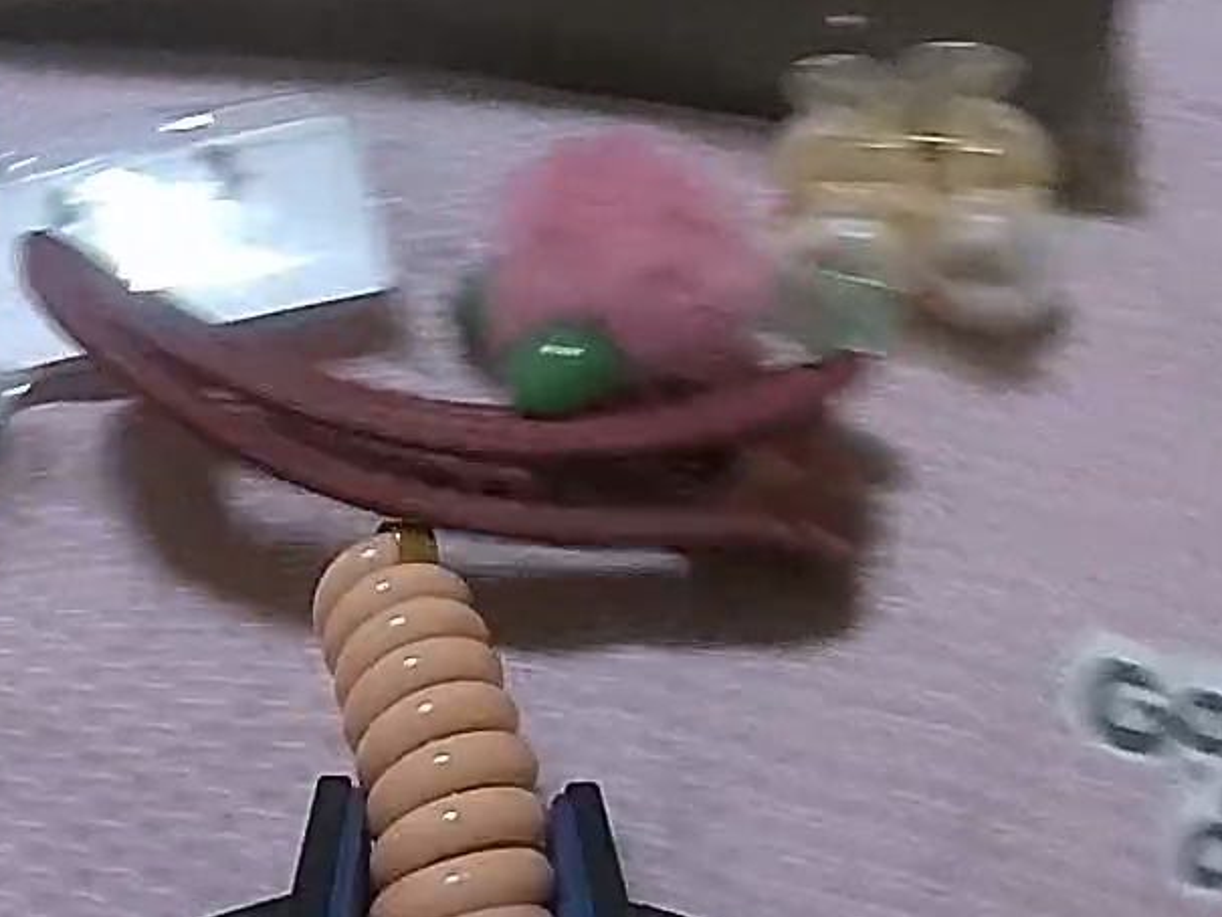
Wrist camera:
Operator: Not the length, the width: how wide is the pink pompom at 629,231?
A) 0.04 meters
B) 0.08 meters
C) 0.17 meters
Robot: A)
